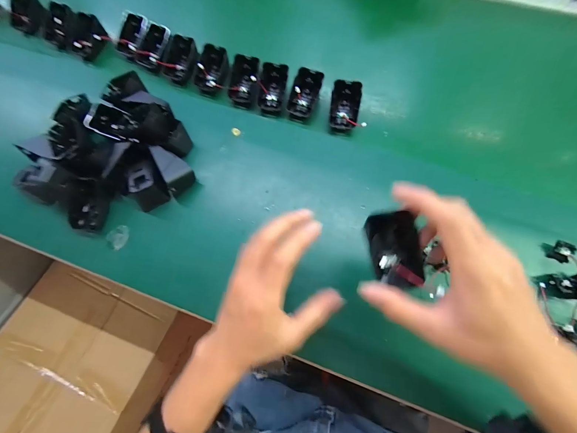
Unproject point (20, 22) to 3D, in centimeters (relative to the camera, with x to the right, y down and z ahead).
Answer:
(-47.9, -34.8, 47.5)

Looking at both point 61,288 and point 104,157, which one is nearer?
point 104,157

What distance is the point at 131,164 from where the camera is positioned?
14.38 inches

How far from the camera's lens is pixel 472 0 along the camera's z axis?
24.00 inches

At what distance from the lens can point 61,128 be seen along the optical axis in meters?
0.38

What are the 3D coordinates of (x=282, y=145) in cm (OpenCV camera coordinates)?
(-0.9, -10.8, 40.4)

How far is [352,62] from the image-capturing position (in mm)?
815

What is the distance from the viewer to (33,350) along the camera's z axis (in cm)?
61.4

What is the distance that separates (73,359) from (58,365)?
0.109 feet

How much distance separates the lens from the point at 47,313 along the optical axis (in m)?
0.65

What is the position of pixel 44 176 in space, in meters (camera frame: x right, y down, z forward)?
(-0.290, -0.047, 0.316)

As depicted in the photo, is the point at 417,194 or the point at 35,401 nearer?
the point at 417,194

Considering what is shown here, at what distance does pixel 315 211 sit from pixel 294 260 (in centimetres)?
15.0

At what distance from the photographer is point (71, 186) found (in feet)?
1.14

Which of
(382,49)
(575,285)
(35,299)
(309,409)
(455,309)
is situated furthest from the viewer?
(382,49)

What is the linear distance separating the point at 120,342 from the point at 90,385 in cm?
9.0

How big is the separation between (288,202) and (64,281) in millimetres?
652

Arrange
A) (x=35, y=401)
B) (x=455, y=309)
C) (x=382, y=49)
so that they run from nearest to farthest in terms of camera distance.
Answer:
(x=455, y=309) < (x=35, y=401) < (x=382, y=49)

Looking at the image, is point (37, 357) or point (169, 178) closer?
point (169, 178)

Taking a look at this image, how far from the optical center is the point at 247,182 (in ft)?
1.23

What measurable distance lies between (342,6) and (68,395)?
1.15 meters

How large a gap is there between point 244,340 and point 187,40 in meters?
0.45

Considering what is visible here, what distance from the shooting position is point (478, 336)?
0.591 ft
